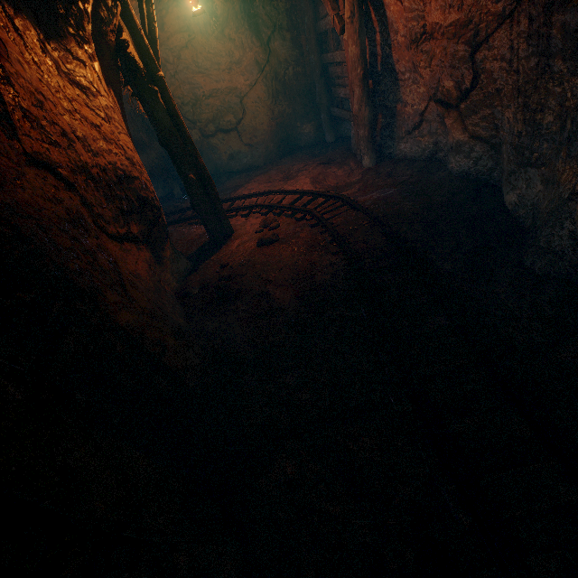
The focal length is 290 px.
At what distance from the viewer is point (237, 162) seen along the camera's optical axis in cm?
1021

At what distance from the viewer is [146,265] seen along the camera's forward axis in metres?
4.07

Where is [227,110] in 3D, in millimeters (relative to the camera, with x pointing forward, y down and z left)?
(9250, -5709, 1980)

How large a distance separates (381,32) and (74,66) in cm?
589

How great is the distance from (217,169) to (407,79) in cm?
678

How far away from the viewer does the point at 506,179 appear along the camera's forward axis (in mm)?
4484

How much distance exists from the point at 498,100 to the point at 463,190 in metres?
1.37

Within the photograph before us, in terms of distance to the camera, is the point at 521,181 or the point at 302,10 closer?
the point at 521,181

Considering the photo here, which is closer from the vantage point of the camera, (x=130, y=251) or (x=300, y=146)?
(x=130, y=251)

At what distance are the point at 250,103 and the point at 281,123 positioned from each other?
3.81ft

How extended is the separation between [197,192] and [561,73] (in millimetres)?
5358

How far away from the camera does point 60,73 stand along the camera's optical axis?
10.0ft

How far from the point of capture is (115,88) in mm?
4250

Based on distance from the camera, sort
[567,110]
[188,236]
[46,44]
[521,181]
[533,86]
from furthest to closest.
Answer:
[188,236]
[521,181]
[533,86]
[567,110]
[46,44]

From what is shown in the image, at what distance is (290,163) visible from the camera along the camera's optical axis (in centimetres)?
902

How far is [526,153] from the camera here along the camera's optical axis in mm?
3893

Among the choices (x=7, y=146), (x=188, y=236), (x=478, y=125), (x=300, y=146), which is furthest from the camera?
(x=300, y=146)

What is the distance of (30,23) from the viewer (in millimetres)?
2770

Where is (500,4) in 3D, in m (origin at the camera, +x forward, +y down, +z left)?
(3.48, -3.44, -2.55)

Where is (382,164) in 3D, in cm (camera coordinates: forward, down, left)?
(716, -308, -232)

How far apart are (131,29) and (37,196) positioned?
366 centimetres

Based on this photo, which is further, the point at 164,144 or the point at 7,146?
the point at 164,144

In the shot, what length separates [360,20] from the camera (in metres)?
5.56
